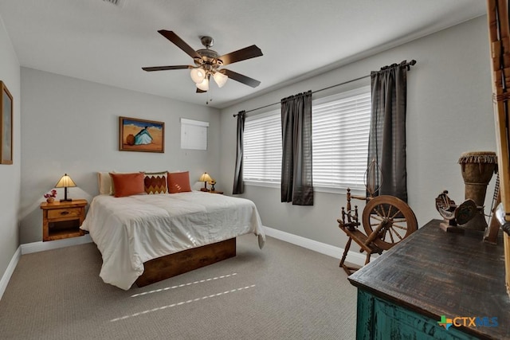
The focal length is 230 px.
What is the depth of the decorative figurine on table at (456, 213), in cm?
121.1
